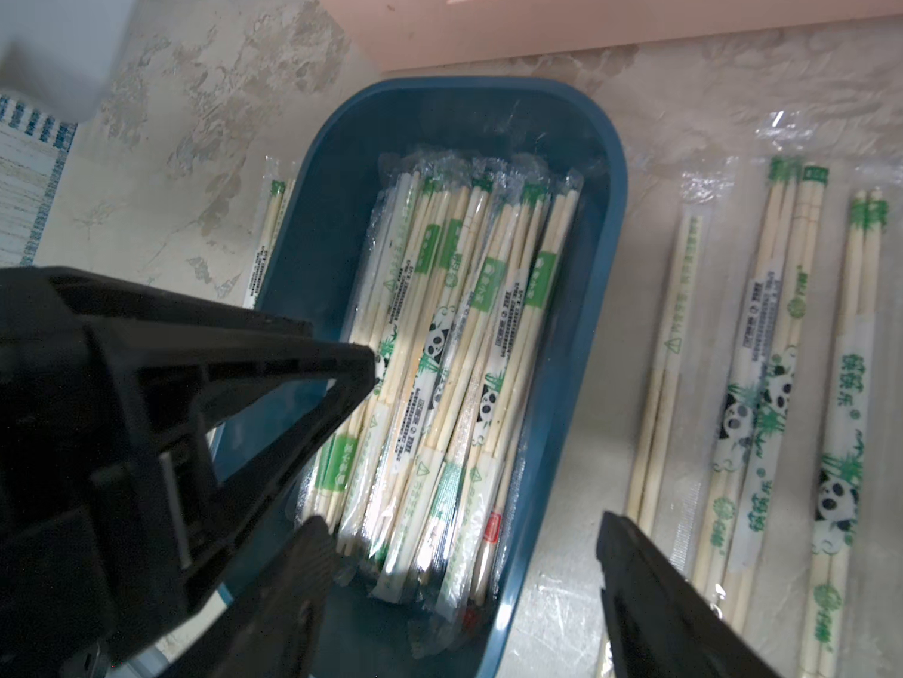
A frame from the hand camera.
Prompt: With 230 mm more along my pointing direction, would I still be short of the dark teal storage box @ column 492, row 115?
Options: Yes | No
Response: No

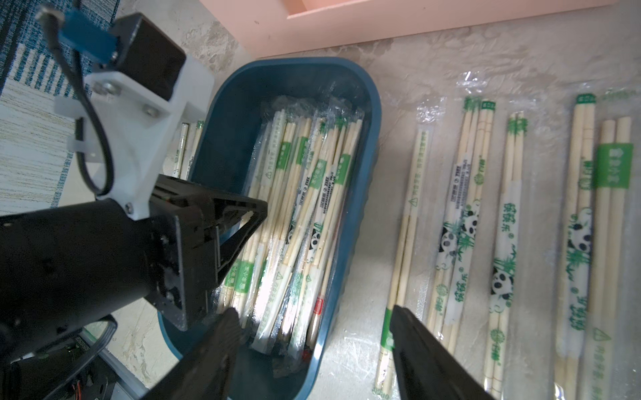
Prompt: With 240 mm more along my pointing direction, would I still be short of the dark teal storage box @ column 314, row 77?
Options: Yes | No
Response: No

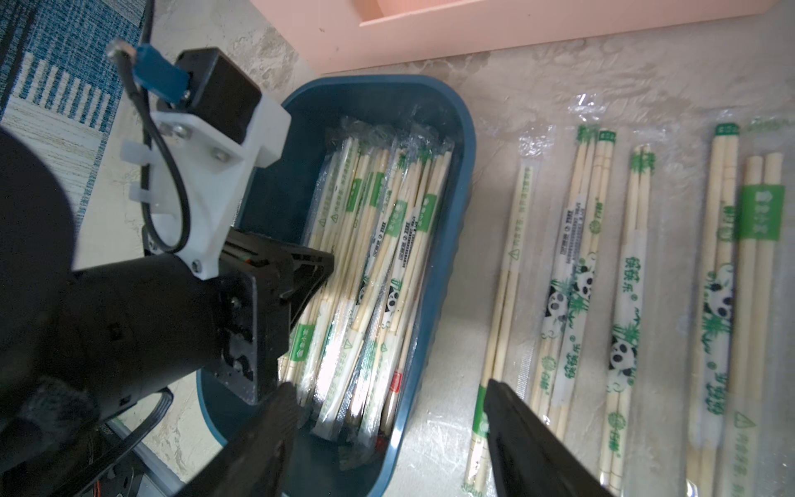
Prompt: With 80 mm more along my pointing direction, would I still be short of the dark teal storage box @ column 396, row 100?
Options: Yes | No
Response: Yes

